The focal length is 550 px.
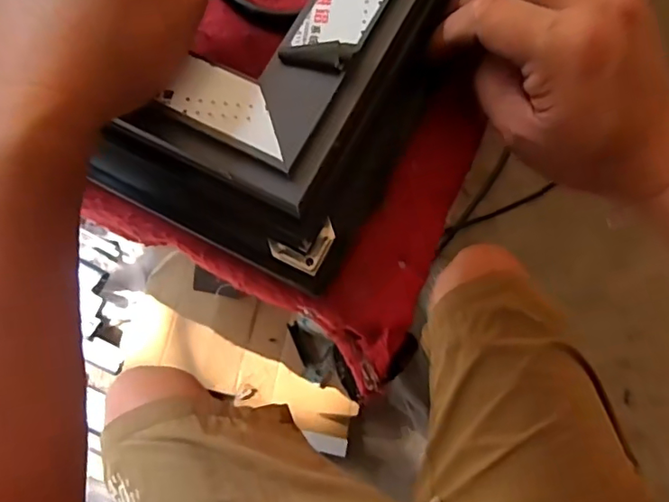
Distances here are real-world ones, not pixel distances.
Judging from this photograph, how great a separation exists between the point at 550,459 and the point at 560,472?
0.042 ft

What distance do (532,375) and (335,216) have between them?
314 mm

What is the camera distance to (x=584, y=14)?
0.273 meters

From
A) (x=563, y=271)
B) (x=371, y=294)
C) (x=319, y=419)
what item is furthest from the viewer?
(x=563, y=271)

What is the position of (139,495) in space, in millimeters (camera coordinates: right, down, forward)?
(-186, 232, 519)

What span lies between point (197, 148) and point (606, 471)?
0.457 m

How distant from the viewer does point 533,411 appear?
1.704 feet

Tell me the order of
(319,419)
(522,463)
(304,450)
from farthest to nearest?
(319,419) → (304,450) → (522,463)

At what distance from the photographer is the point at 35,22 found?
229mm

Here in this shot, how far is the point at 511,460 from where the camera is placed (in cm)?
51.3

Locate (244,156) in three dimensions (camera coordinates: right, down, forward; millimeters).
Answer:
(-44, -45, 266)

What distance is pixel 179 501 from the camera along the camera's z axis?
508mm

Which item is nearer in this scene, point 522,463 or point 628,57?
point 628,57

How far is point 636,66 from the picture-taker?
0.923ft

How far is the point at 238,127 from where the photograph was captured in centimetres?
26.6

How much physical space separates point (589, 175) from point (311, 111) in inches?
6.00

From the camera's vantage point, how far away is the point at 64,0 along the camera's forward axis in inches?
8.95

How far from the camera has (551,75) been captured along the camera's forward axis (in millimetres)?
278

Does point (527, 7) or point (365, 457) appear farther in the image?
point (365, 457)

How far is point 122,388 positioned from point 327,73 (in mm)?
463

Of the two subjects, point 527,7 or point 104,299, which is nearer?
point 527,7

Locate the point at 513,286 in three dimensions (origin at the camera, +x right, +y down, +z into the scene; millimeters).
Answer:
(181, 36, 575)

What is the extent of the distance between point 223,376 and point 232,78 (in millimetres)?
880
